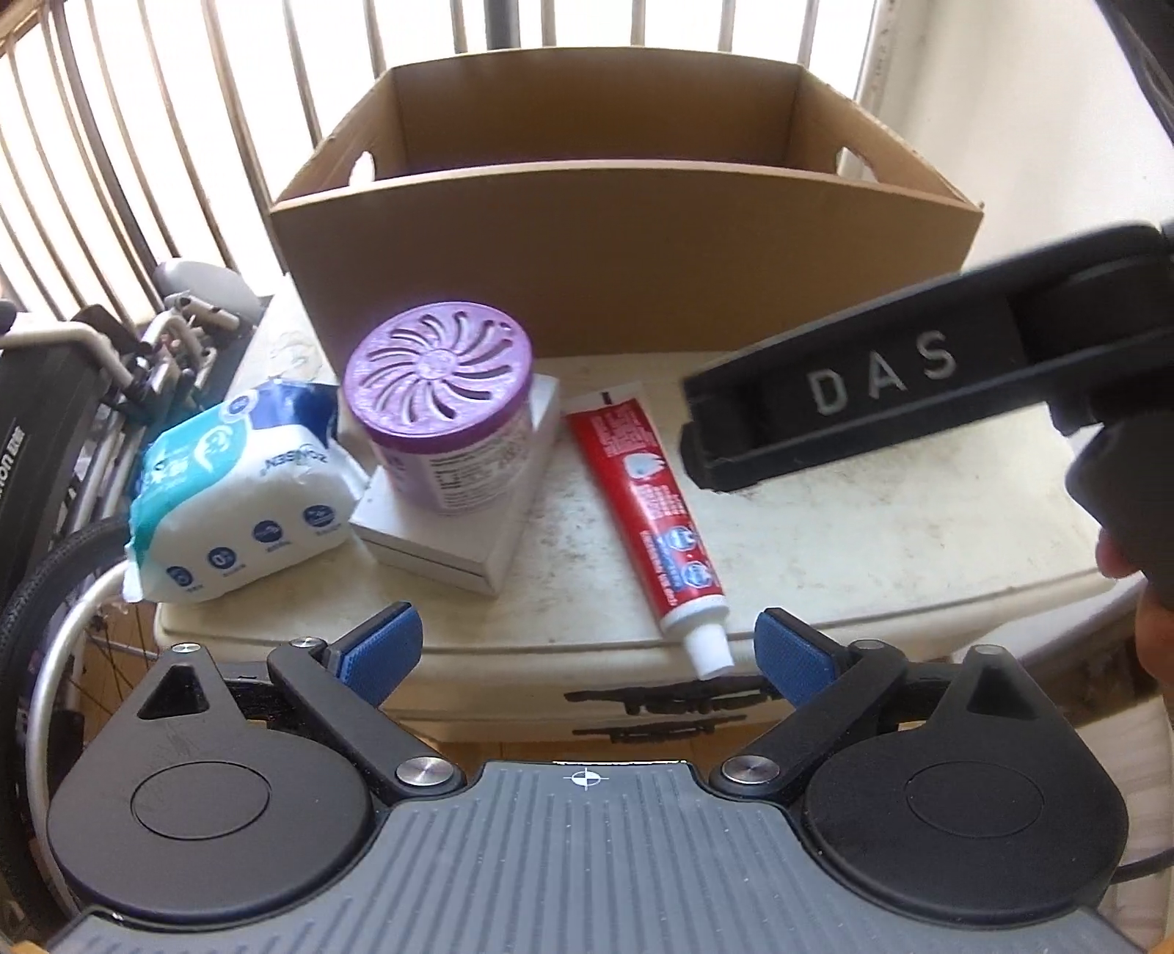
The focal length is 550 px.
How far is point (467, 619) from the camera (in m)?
0.212
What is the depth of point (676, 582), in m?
0.201
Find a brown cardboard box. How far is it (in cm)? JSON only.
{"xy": [625, 197], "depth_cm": 21.1}
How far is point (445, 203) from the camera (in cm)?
20.4
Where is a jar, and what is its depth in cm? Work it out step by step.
Location: (438, 385)
Endpoints: (375, 445), (531, 359)
Apparent span = sqrt((531 - 375)^2 + (445 - 359)^2) = 178 px
True span ≈ 5.8 cm
Depth = focal length * true span / apparent span = 550 * 5.8 / 178 = 17.9 cm
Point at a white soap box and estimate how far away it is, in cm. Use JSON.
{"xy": [467, 551], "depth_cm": 19.3}
